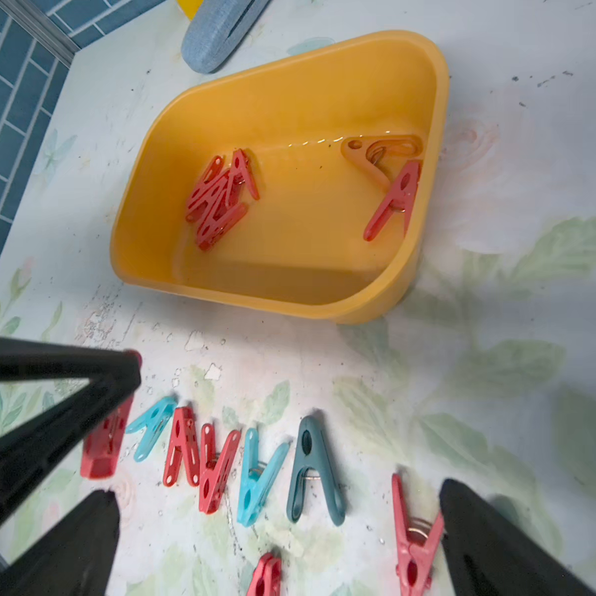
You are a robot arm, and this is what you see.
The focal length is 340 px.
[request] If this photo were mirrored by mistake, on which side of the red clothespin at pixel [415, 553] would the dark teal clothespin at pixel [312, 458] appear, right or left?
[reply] Right
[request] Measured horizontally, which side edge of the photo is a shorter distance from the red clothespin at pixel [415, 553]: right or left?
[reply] Right
